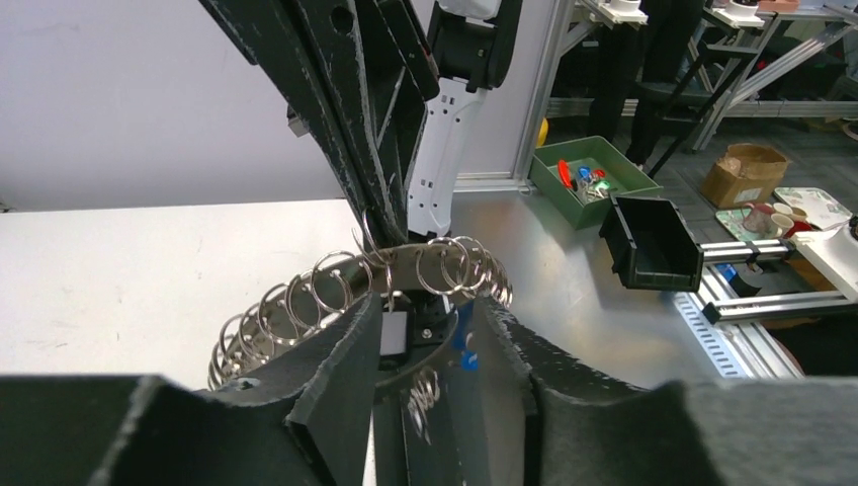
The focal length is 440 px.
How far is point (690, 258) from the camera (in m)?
0.717
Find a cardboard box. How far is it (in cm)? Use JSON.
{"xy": [746, 176], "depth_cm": 219.2}
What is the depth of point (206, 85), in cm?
71.4
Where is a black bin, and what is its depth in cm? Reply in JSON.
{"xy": [657, 252], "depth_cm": 79.3}
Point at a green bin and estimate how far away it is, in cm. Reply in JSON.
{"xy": [591, 152], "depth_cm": 98.6}
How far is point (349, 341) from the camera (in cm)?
9.8
